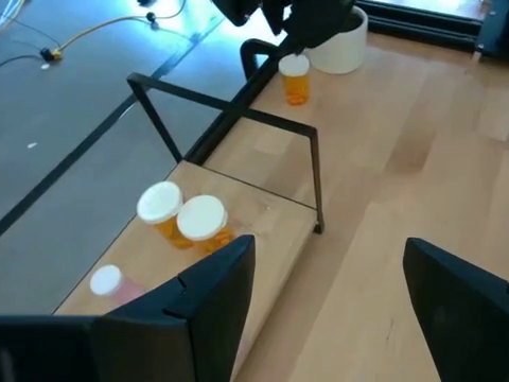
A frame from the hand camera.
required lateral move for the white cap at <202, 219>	left
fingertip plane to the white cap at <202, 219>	0.196 meters
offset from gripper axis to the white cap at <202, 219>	left 0.102 meters, down 0.075 meters
